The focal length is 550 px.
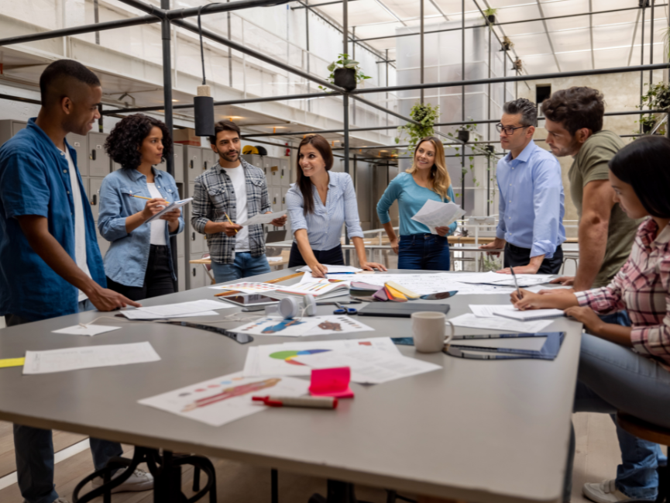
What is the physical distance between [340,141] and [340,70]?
29.9 feet

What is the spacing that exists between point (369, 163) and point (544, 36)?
26.5 ft

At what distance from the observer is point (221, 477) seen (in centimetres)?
246

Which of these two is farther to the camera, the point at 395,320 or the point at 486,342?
the point at 395,320

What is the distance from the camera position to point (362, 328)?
164cm

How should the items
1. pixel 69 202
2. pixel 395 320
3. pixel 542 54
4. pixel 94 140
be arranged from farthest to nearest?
pixel 542 54 > pixel 94 140 > pixel 69 202 > pixel 395 320

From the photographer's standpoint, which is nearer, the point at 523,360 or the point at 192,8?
the point at 523,360

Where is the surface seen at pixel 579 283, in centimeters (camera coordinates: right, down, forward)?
(97, 13, 215)

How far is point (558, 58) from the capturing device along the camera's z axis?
516 inches

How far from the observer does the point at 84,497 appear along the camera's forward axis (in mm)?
1869

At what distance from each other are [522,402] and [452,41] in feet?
35.6

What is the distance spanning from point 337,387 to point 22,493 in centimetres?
148

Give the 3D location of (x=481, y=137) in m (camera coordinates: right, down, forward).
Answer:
(2.75, -2.14, 10.30)

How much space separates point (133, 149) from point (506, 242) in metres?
2.17

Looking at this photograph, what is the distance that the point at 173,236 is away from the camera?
2.94 meters

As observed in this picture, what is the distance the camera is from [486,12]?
9.12 meters

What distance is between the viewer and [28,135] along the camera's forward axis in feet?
6.40

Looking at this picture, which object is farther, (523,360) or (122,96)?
(122,96)

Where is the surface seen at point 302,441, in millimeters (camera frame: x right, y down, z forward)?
(-52, 303, 884)

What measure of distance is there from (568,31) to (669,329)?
1139 cm

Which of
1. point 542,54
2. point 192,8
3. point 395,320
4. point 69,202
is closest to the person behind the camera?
point 395,320

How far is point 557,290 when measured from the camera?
2129 millimetres

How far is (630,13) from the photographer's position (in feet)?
32.6
